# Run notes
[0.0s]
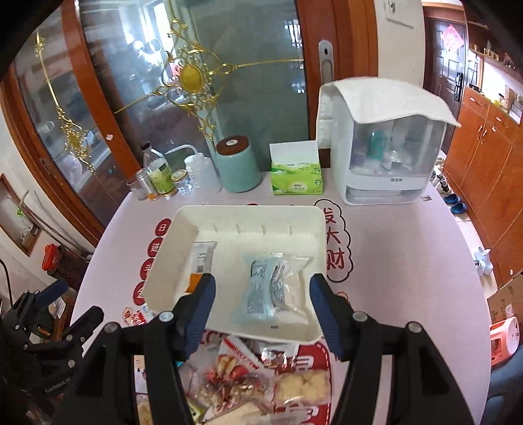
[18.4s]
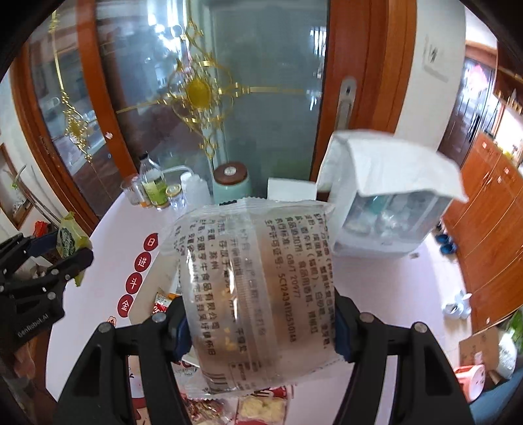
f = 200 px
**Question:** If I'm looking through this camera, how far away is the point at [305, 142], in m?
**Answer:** around 0.474 meters

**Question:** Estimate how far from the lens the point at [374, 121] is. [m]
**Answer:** around 0.354 meters

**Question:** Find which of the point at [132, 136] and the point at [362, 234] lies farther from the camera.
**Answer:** the point at [132, 136]

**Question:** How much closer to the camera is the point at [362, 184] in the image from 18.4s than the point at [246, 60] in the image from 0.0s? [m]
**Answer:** 0.092 meters

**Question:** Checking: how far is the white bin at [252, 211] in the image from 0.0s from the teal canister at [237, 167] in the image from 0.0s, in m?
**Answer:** around 0.152 meters

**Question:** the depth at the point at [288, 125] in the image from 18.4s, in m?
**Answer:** around 0.443 meters

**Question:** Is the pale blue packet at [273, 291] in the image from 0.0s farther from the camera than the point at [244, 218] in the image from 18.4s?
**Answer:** yes

